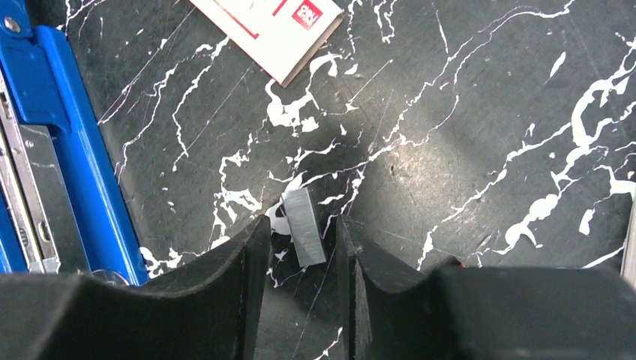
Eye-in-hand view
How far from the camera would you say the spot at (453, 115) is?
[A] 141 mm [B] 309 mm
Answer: A
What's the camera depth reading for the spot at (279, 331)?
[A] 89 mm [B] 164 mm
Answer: B
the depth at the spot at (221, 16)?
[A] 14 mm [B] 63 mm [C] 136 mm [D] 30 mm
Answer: C
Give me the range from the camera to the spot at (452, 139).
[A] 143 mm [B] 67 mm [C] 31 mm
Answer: A
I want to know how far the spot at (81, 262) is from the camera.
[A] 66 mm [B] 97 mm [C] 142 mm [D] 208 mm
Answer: C
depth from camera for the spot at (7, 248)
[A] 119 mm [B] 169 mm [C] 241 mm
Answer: B
